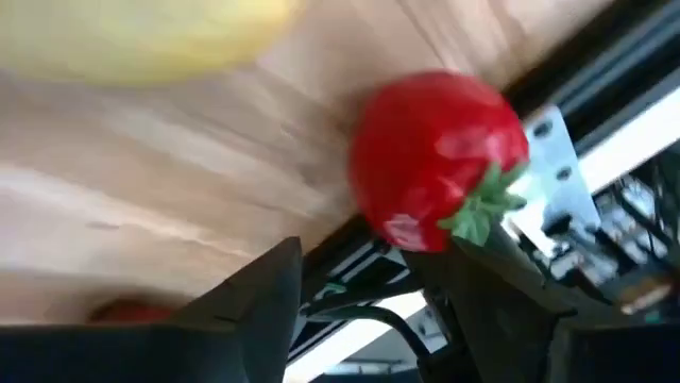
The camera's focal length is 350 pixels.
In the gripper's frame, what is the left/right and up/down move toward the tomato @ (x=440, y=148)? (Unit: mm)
20 millimetres to the right, then 30 millimetres up
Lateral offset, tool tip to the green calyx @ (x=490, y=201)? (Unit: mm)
40 millimetres to the right
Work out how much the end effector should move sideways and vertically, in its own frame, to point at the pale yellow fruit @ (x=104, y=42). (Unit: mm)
84 millimetres to the left, then 62 millimetres up
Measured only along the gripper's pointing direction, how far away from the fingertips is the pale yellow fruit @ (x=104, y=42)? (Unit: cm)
1.7 centimetres
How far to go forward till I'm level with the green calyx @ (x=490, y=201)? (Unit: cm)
1.6 centimetres
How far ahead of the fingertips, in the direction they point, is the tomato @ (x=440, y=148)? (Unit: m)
0.014 metres
